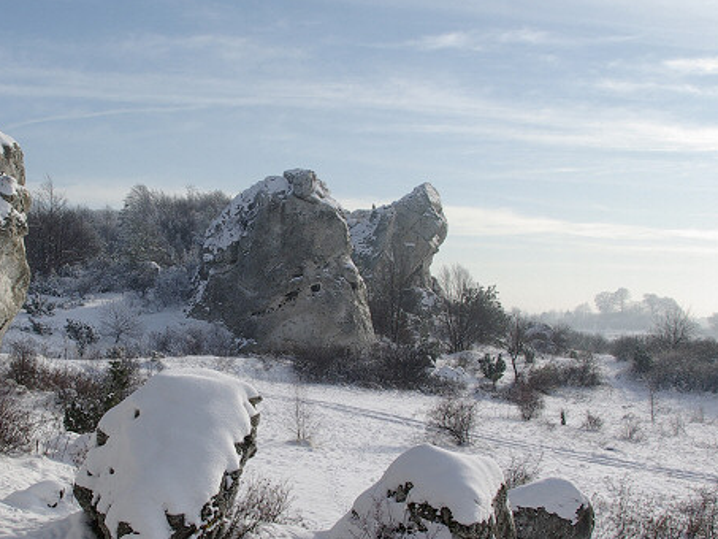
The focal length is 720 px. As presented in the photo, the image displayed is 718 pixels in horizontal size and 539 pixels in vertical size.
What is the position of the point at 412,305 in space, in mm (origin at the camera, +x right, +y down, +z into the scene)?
(2332, 1748, 35682)

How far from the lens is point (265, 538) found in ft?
20.2

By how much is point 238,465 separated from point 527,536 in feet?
17.5

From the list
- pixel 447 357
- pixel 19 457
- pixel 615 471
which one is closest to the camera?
pixel 19 457

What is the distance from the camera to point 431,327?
34.5 meters

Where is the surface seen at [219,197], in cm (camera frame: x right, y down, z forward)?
(-1305, -664, 6570)

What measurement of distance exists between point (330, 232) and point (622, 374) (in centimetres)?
1333

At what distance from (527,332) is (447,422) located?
941 inches

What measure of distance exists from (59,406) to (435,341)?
815 inches

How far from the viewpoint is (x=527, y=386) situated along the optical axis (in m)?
24.3

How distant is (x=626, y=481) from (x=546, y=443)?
9.20 feet

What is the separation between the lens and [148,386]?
569 cm

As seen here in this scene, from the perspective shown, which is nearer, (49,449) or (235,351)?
(49,449)

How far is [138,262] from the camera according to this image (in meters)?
35.3

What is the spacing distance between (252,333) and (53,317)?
25.3 feet

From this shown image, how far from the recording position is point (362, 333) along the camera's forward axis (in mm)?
27735

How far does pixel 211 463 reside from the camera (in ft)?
17.0

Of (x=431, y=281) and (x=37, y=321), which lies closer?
(x=37, y=321)

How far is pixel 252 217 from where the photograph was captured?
29557mm

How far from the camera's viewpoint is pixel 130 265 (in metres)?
35.1

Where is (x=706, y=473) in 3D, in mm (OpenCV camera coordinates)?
(6928, 4225, 16477)

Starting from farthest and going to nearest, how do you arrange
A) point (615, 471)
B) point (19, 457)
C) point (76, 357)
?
point (76, 357), point (615, 471), point (19, 457)

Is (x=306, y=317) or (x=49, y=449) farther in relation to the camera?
(x=306, y=317)
